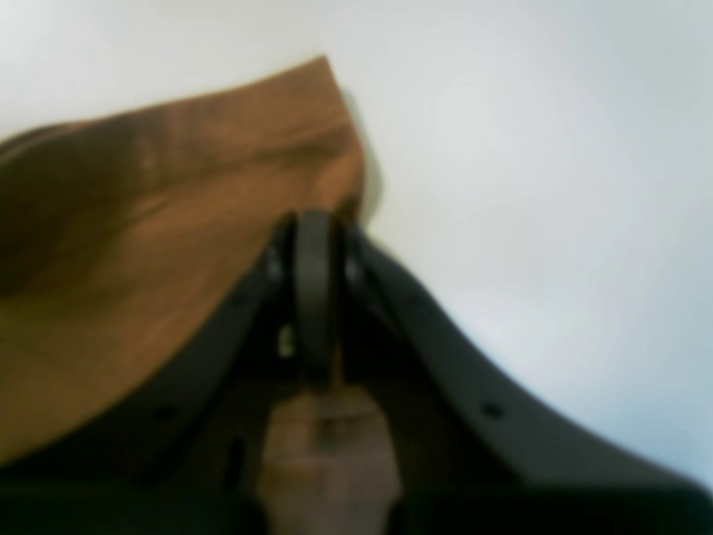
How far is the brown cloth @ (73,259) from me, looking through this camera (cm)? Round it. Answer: 13 cm
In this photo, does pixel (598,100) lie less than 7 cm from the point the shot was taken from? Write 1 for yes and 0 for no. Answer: 0
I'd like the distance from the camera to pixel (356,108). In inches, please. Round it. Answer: 5 in
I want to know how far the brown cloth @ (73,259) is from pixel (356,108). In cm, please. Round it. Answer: 11 cm
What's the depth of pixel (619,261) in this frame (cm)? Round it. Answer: 14 cm
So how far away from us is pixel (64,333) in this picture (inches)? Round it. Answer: 5 in
